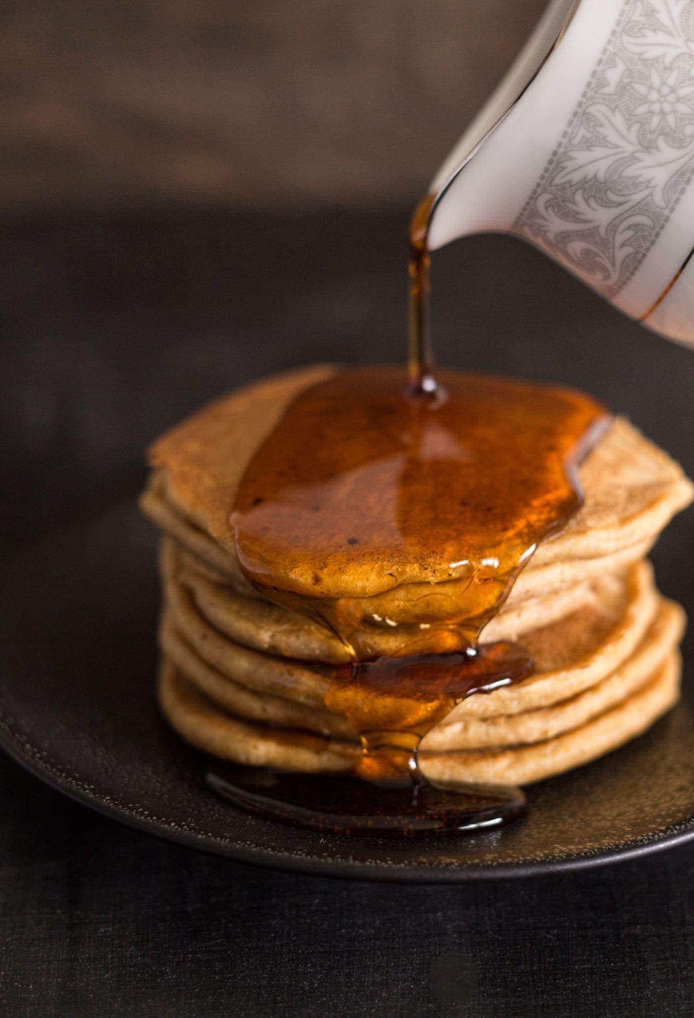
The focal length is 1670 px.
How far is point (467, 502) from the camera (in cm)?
30.2
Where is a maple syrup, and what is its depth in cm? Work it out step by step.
Position in the image: (407, 547)
Opposite edges: (361, 832), (433, 201)
Span in the image = sqrt((433 - 361)**2 + (832 - 201)**2) = 635 px
Real span ~ 11.4 cm
Distance from the camera = focal length * real span / span in the image = 1670 * 11.4 / 635 = 30.0 cm
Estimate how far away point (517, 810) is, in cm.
29.7
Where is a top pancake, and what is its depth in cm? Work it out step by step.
Position in the image: (254, 414)
Opposite edges: (151, 463), (685, 504)
Span in the image = sqrt((685 - 151)**2 + (504 - 463)**2) = 536 px
Real span ~ 10.5 cm
Distance from the camera = focal length * real span / span in the image = 1670 * 10.5 / 536 = 32.7 cm
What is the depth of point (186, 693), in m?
0.332
